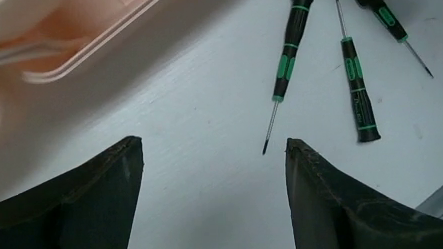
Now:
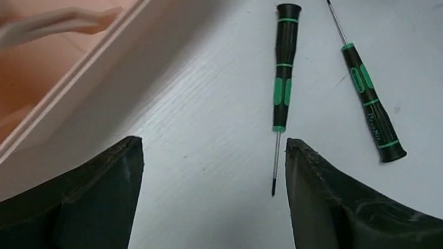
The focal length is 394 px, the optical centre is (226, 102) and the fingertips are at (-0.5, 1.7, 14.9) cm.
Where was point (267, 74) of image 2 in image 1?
[275, 50]
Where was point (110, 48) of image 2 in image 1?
[159, 2]
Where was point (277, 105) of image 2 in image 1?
[279, 78]
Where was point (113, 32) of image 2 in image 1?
out of view
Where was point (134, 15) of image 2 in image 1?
out of view
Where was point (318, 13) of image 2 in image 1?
[326, 6]
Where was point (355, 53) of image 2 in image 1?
[352, 46]
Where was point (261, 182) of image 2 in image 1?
[256, 142]
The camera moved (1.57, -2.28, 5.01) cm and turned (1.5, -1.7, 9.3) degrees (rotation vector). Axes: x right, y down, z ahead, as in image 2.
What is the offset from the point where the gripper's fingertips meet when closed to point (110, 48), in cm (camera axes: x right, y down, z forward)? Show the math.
Match in image 1: (159, 2)
Lens distortion: small
Without the rotation = (159, 2) rotated by (-1.5, 1.7, -9.3) degrees = (157, 24)
Parallax in x = 157 − 110 = 47 px
Pixels from centre = 157 − 226 = -69 px
Depth = (focal length × move right − pixels from centre × move ahead) / parallax = (394 × 1.57 − (-69) × 5.01) / 47 = (618.58 − (-345.69)) / 47 = 964.27 / 47 = 20.5 cm
Right of the camera = (x − centre x) × depth / focal length = (110 − 226) × 20.5 / 394 = -6.0 cm
Down from the camera = (y − centre y) × depth / focal length = (48 − 102) × 20.5 / 394 = -2.8 cm
From the fingertips = (right, down, depth) − fingertips = (-6.0, -2.8, 20.5) − (-0.5, 1.7, 14.9) = (-5.5, -4.5, 5.6) cm
If I closed now, would that point be between the fingertips? no
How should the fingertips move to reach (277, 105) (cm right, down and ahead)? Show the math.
Match in image 1: (279, 78)
Lens distortion: small
Without the rotation = (279, 78) rotated by (-1.5, 1.7, -9.3) degrees = (287, 79)
Parallax in y = 79 − 105 = -26 px
Pixels from centre = 79 − 102 = -23 px
Depth = (focal length × move down − pixels from centre × move ahead) / parallax = (394 × (-2.28) − (-23) × 5.01) / (-26) = (-898.32 − (-115.23)) / (-26) = -783.09 / (-26) = 30.1 cm
Right of the camera = (x − centre x) × depth / focal length = (277 − 226) × 30.1 / 394 = 3.9 cm
Down from the camera = (y − centre y) × depth / focal length = (105 − 102) × 30.1 / 394 = 0.2 cm
From the fingertips = (right, down, depth) − fingertips = (3.9, 0.2, 30.1) − (-0.5, 1.7, 14.9) = (4.4, -1.5, 15.2) cm
If I closed now, would that point be between the fingertips? no
